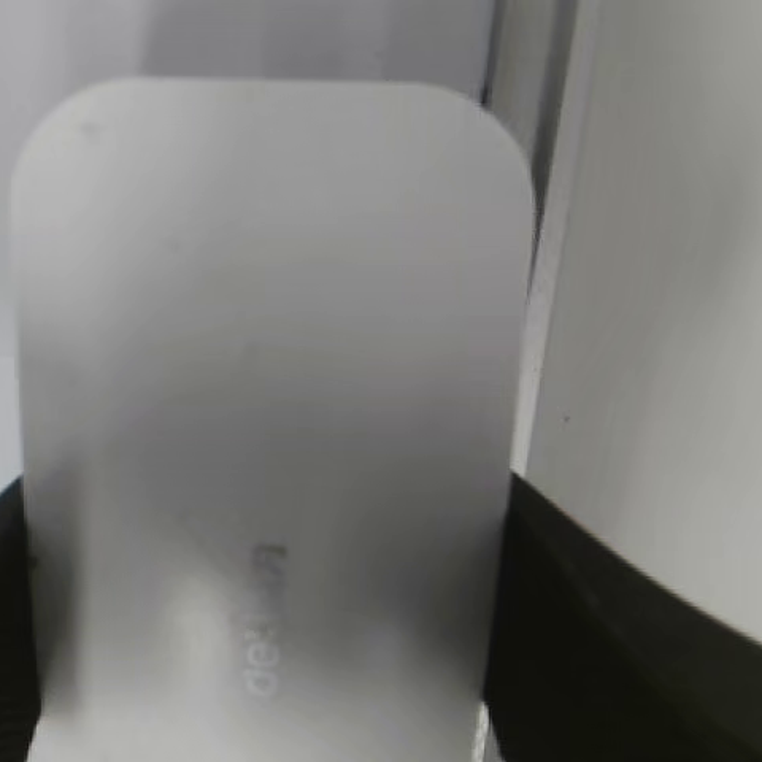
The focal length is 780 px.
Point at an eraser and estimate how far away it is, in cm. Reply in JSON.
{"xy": [265, 399], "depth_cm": 9.6}
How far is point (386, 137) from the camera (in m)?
0.089
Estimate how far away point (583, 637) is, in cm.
7.8
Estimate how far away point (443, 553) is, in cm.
10.0
